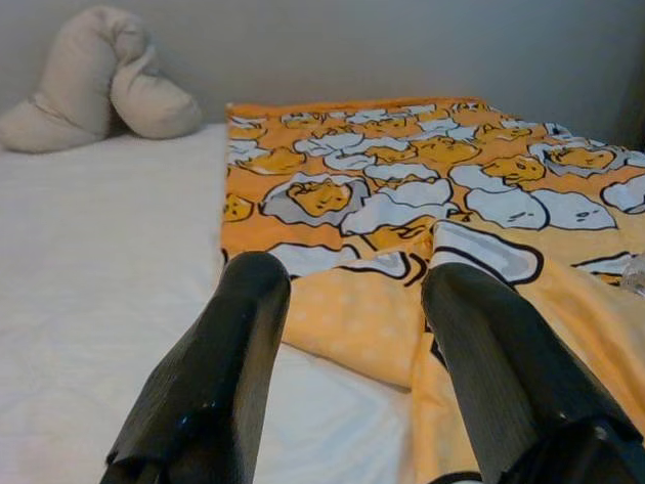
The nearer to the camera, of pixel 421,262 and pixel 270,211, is pixel 421,262.
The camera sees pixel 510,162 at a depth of 75.3 cm.
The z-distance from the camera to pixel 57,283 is 49.4 cm.
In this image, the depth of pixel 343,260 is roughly 46.6 cm.
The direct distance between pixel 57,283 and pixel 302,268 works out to 29.1 cm.
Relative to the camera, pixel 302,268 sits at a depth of 47.3 cm.
